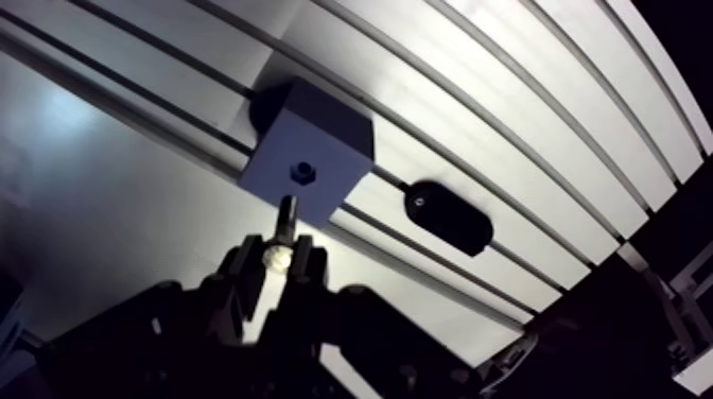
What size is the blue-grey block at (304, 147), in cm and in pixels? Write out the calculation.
Actual size: about 9.6 cm
Endpoints: (272, 203), (334, 98)
Size in the image = sqrt((334 - 272)^2 + (203 - 98)^2) = 122 px
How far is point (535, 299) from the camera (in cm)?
46.9
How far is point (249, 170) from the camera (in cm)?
29.0
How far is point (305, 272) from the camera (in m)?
0.144
